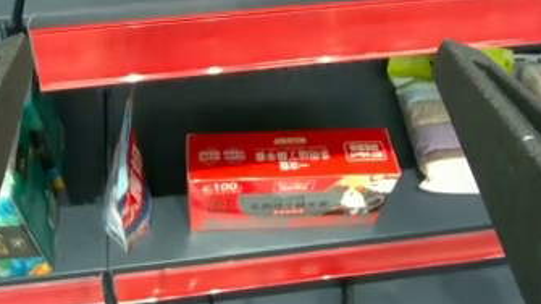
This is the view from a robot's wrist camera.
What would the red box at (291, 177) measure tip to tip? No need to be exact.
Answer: 0.24 m.
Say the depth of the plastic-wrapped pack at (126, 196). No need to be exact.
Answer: 0.57 m.
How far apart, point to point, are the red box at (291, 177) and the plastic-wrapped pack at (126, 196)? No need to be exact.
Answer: 0.18 m.
